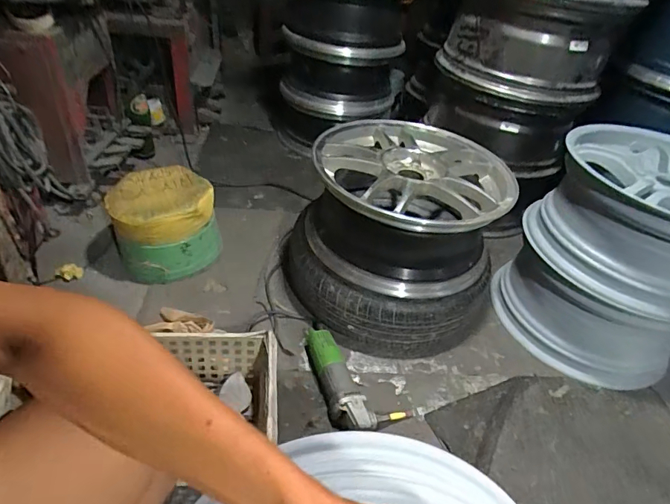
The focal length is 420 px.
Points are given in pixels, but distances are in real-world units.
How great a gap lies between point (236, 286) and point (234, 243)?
180mm

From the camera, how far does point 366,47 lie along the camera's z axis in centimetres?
155.0

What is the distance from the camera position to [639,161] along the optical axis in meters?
0.964

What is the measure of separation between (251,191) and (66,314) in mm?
1233

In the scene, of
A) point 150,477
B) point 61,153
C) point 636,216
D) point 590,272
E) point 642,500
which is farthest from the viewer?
point 61,153

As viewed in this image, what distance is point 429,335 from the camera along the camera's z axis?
94.7cm

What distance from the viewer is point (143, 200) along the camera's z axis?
103.1 centimetres

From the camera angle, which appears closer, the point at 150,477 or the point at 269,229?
the point at 150,477

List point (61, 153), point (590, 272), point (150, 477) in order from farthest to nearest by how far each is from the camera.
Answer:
1. point (61, 153)
2. point (590, 272)
3. point (150, 477)

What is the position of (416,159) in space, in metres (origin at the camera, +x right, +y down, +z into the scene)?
(0.198, -0.223, 1.031)

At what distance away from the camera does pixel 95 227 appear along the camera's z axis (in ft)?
3.959

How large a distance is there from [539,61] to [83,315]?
1.231 m

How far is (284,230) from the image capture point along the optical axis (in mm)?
1293

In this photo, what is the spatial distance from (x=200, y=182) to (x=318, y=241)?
350 mm

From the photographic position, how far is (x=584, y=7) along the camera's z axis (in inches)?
40.53

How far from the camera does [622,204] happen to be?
906 millimetres

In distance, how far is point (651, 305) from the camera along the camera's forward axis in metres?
0.906

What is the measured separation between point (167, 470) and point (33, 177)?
880mm

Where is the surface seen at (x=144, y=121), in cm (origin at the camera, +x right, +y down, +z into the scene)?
(-65.2, -44.4, 144.9)

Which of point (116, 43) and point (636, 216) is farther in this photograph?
point (116, 43)

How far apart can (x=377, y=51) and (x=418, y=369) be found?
1186mm

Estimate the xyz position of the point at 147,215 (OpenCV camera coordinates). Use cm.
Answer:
(-43.2, -8.5, 97.4)
